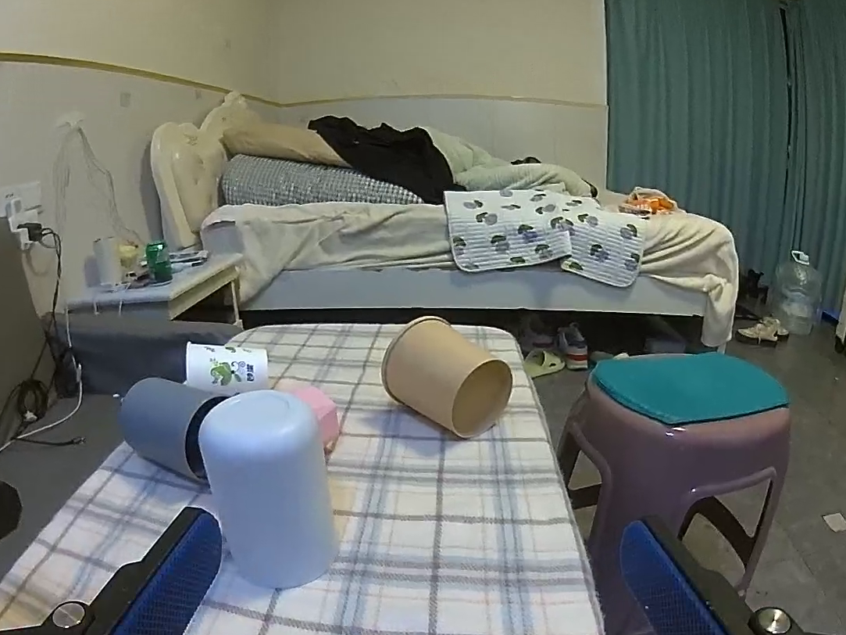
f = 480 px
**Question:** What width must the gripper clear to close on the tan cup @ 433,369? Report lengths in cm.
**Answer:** That'd be about 7.3 cm.

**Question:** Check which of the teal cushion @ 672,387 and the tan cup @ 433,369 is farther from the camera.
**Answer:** I think the teal cushion.

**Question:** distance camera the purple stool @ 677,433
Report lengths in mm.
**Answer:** Roughly 506 mm.

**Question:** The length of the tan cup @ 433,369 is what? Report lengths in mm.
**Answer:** Looks like 115 mm.

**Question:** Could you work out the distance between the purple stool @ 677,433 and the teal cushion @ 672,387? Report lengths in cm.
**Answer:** 10.4 cm

